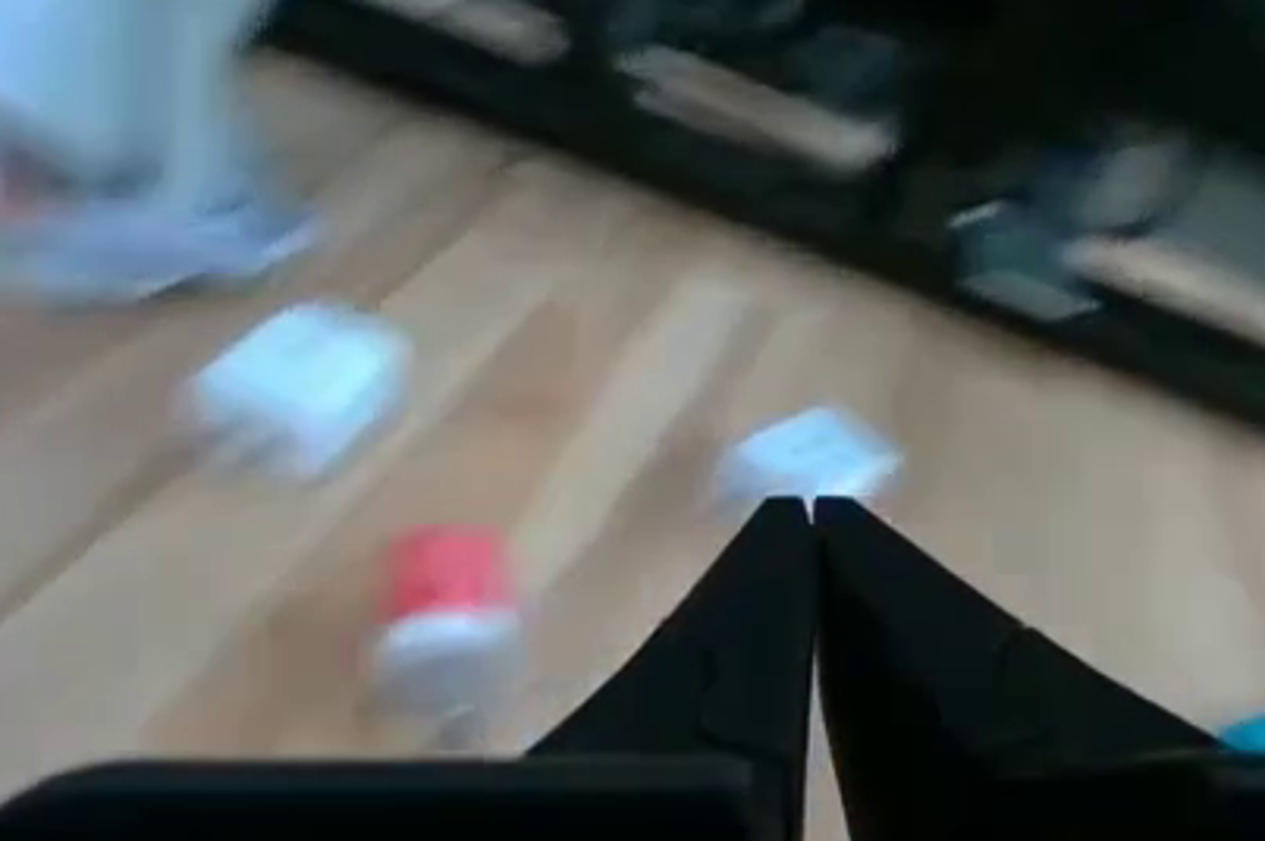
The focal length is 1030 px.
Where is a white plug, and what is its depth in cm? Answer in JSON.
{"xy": [306, 384], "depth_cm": 28.3}
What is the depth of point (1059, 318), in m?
0.469
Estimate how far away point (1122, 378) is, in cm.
47.7
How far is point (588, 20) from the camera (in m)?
0.465
